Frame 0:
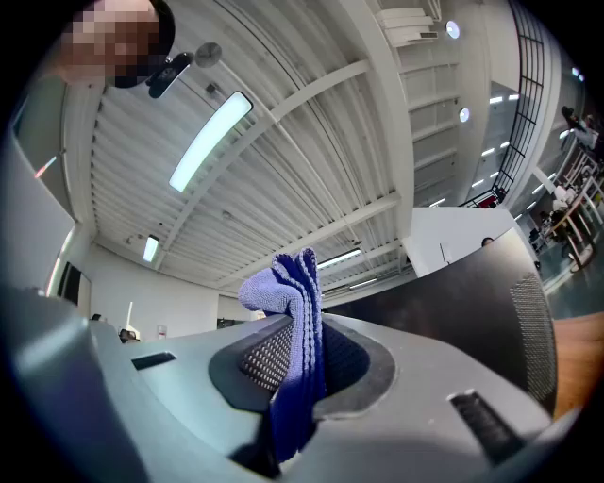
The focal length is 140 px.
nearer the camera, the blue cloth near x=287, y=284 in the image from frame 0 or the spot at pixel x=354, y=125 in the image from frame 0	The blue cloth near x=287, y=284 in the image from frame 0
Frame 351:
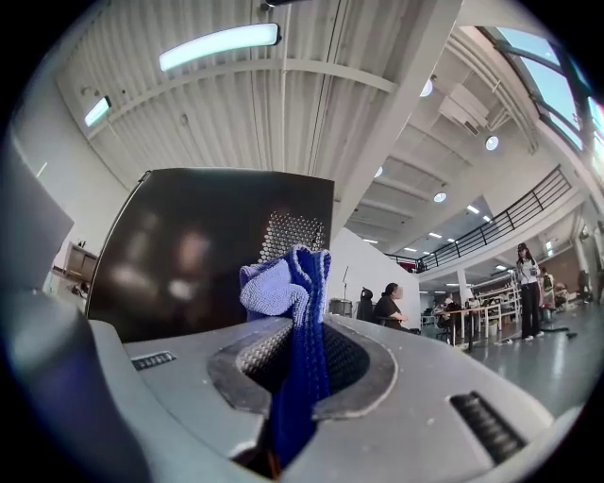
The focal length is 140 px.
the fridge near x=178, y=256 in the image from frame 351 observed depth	0.12 metres
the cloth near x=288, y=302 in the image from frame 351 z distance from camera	0.09 metres
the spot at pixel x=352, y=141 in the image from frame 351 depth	1.56 metres
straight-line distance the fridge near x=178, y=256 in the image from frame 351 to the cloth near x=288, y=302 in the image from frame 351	0.13 metres
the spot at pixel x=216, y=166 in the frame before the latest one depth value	1.40 metres
